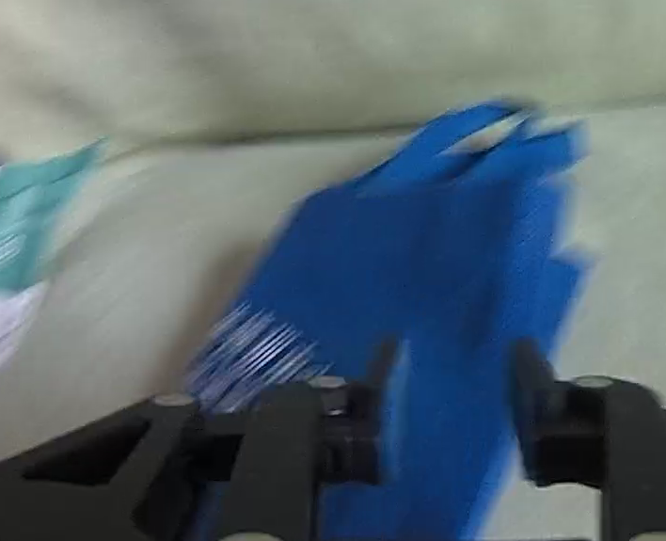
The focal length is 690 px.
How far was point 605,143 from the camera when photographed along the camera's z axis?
1.381 ft

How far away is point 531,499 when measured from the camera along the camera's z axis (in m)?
0.248

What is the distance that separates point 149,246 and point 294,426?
501mm

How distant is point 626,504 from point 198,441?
5.1cm

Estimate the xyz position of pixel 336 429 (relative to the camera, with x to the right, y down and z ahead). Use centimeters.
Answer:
(0.0, 2.1, 9.3)

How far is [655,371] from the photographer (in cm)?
26.9

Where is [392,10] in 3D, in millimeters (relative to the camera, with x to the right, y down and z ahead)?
(45, -210, 542)

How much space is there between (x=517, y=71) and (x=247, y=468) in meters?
0.509

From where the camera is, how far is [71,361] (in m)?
0.473

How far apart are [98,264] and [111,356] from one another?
0.143 meters

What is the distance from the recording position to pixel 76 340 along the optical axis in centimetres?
49.5

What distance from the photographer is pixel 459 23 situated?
52.5cm

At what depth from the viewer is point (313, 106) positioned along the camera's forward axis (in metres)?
0.632

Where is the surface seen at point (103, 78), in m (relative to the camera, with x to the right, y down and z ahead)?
(-0.259, -0.203, 0.729)

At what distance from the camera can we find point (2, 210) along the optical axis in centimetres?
65.8

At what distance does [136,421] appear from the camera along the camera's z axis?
0.088 metres

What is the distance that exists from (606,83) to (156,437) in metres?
0.505
